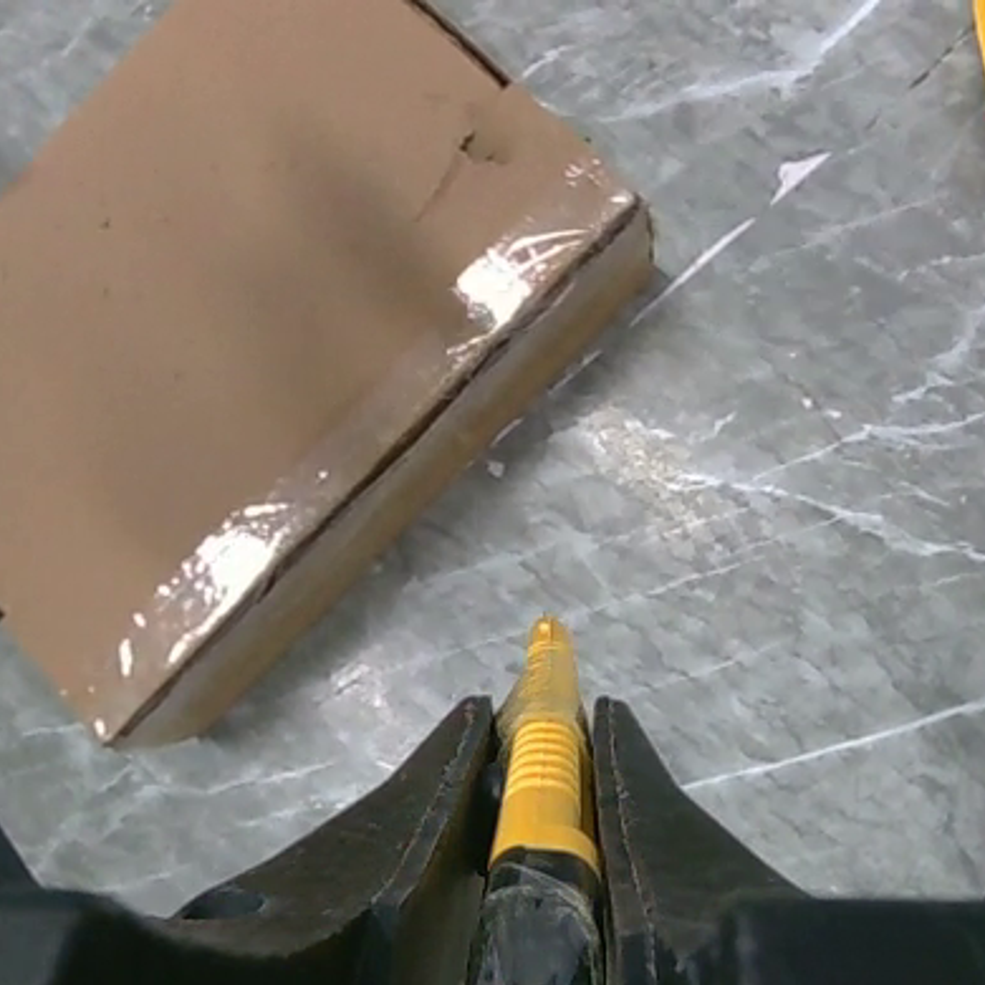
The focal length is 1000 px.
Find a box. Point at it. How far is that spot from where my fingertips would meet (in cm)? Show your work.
Where the fingertips would meet: pixel (541, 724), depth ≈ 14.9 cm
Box: pixel (208, 354), depth ≈ 34.3 cm
Ahead = object depth − fingertip depth = 34.3 − 14.9 = 19.4 cm
Right of the fingertips ≈ -12.2 cm
Down from the fingertips ≈ -10.4 cm
Total distance = √(ahead² + right² + down²) = √(19.4² + (-12.2)² + (-10.4)²) = 25.2 cm
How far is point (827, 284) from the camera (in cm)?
37.5
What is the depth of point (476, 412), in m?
0.358
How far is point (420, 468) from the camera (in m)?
0.357
